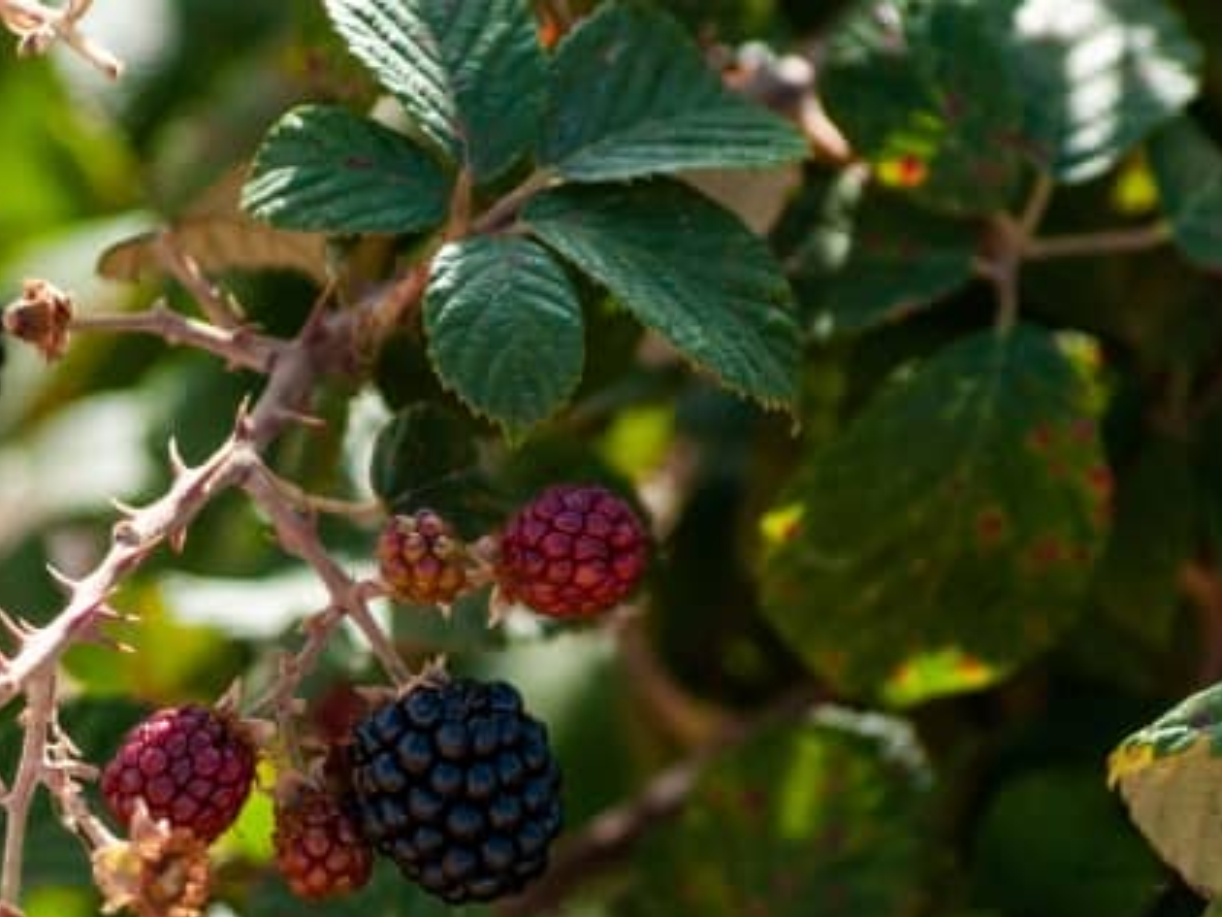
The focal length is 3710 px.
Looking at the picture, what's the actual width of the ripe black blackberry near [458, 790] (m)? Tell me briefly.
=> Just about 0.017 m.
